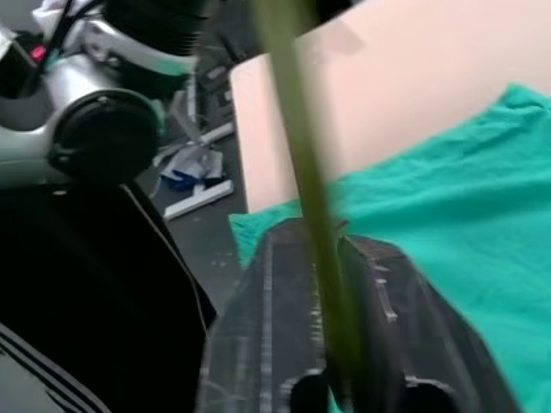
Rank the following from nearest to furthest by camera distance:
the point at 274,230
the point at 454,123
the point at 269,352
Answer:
the point at 269,352 → the point at 274,230 → the point at 454,123

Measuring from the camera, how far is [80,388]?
2.489 ft

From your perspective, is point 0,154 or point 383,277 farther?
point 0,154

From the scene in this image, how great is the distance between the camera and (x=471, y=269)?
297 mm

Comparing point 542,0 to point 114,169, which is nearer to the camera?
point 114,169

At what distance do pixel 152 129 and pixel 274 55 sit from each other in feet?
0.841

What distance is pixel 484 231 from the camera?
1.023ft

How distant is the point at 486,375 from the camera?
62 mm

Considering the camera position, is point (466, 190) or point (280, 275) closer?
point (280, 275)

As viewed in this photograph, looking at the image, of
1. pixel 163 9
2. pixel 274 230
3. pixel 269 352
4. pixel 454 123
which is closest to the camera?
pixel 269 352

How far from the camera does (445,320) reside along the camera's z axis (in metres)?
0.067

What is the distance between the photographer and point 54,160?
30.4 cm

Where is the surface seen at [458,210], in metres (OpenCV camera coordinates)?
(0.117, 0.002, 0.329)

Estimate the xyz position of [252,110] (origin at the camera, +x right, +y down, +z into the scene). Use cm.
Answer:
(-2.4, -10.5, 57.1)

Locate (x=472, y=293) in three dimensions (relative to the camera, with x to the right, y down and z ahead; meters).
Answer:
(0.109, 0.048, 0.284)

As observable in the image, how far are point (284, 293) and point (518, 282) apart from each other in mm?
246

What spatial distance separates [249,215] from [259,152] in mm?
104

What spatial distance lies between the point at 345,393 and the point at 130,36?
271 millimetres

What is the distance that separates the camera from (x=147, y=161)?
1.067ft

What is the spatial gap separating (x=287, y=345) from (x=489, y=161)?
1.045ft

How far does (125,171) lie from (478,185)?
0.222 metres

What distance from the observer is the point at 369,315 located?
2.65 inches

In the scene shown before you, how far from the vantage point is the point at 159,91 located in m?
0.314
